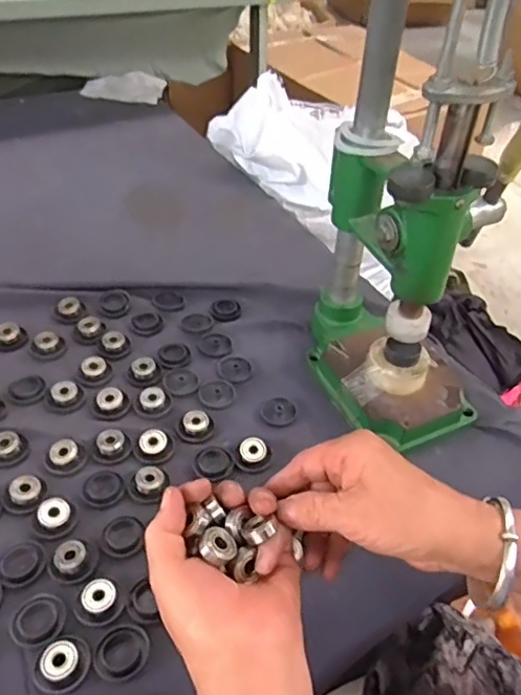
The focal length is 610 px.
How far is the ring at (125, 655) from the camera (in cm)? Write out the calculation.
Edges: (123, 625), (123, 679)
Actual span ≈ 3.5 cm
Span in the image = 679 - 625 = 54 px
Distance from the camera = focal length × actual span / span in the image = 610 × 3.5 / 54 = 39.5 cm
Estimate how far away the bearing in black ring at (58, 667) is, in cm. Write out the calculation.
Edges: (34, 664), (88, 664)
Actual span ≈ 3.4 cm
Span in the image = 88 - 34 = 54 px
Distance from the camera = focal length × actual span / span in the image = 610 × 3.4 / 54 = 38.4 cm
